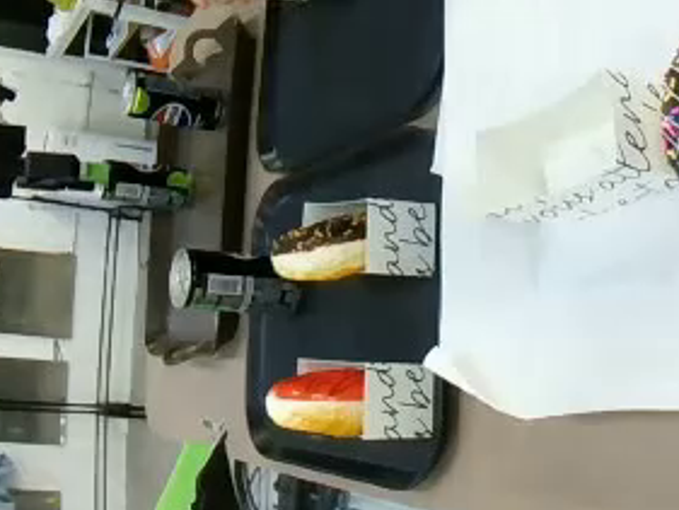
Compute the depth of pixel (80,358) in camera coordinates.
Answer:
Somewhere near 320.1 cm.
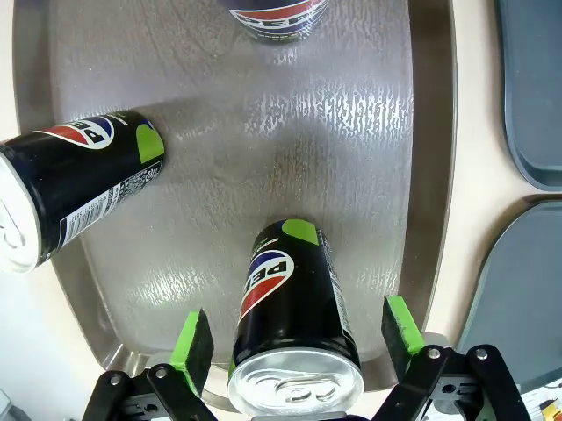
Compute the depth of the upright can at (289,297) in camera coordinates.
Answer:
Somewhere near 12.1 cm.
